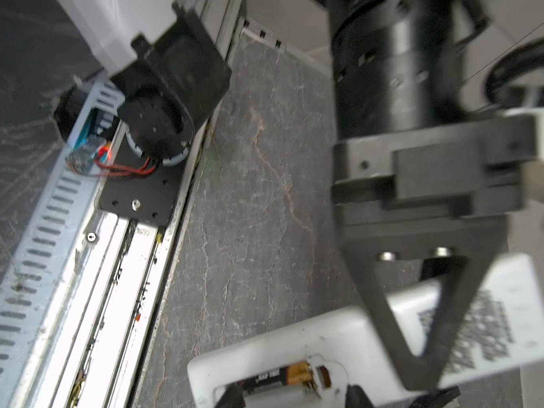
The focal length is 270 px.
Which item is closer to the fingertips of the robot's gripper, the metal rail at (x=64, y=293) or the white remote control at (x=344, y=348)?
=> The white remote control
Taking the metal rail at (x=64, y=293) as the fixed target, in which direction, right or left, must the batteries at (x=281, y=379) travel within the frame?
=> Left
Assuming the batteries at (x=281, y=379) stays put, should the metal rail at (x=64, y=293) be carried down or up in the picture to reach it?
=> Down
